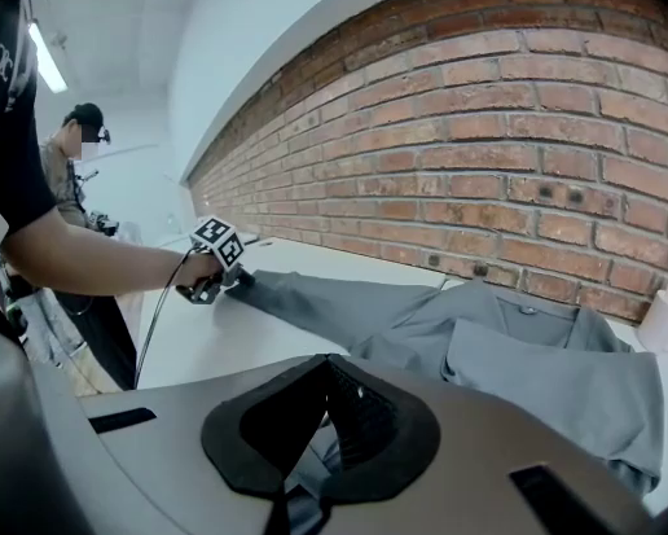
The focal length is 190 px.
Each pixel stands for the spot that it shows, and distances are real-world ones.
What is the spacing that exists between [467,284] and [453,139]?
296 mm

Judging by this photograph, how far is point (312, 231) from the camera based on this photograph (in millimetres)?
737

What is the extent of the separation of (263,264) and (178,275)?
33.7 cm

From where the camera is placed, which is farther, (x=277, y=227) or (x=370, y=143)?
(x=277, y=227)

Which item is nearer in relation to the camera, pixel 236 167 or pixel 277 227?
pixel 277 227

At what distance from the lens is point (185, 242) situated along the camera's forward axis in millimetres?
1208

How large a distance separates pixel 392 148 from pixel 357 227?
0.243 meters

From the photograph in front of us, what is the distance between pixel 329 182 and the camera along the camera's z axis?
591 mm

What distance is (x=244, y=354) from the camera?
0.278 meters

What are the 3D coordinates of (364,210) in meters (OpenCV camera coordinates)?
(0.087, -0.162, 0.541)

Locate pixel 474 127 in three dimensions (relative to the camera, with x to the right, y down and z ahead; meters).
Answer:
(0.276, -0.269, 0.283)

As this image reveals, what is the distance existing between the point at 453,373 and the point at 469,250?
296 mm

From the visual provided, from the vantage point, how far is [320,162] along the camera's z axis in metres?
0.587

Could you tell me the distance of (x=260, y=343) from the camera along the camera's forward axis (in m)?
0.299

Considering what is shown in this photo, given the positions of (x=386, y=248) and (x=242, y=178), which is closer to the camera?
(x=386, y=248)

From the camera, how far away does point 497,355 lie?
0.662ft

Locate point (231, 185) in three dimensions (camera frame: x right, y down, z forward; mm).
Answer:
(-706, -560, 1183)

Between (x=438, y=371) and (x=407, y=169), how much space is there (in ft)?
1.360

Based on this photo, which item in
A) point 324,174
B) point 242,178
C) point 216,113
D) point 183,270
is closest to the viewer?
point 183,270

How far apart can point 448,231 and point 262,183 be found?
84.6 cm

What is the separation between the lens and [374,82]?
1.203 ft

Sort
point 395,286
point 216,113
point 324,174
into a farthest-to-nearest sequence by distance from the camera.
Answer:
point 216,113
point 324,174
point 395,286

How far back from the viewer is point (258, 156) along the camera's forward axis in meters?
0.824
